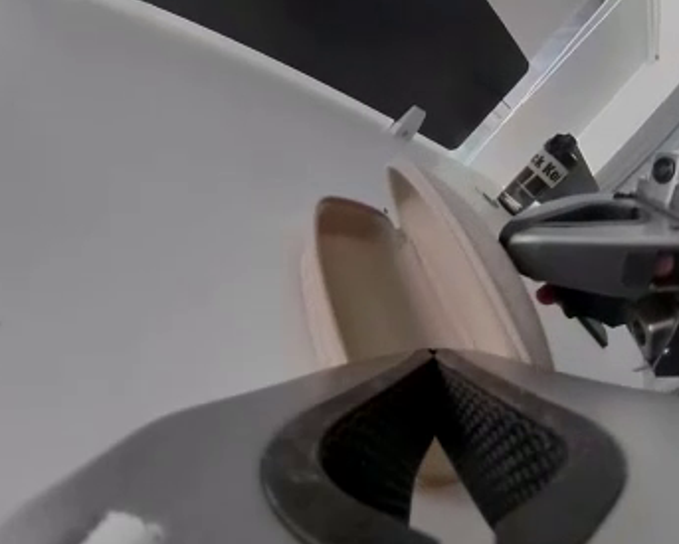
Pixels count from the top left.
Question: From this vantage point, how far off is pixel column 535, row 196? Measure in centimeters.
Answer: about 54.5 centimeters

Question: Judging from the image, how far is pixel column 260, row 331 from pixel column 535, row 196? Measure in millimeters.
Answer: about 635 millimeters

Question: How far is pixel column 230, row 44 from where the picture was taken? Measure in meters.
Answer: about 0.293 meters

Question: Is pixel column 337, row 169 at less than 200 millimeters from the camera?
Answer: no

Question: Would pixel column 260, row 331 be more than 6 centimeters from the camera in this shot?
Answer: yes

